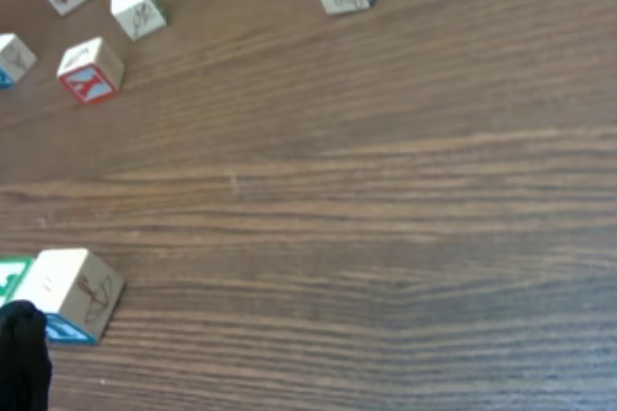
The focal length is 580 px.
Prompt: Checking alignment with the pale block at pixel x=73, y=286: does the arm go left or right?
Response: With the gripper as reference, the pale block at pixel x=73, y=286 sits to the left.

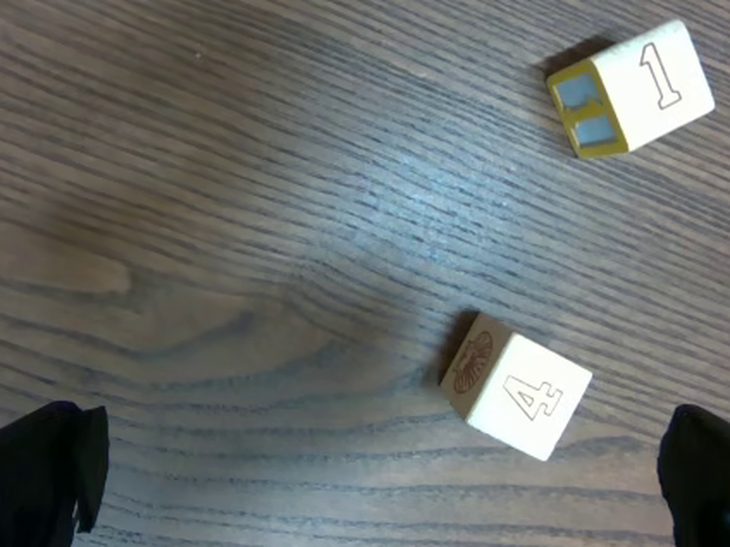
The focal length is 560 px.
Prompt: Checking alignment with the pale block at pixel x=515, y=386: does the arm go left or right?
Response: With the gripper as reference, the pale block at pixel x=515, y=386 sits to the right.

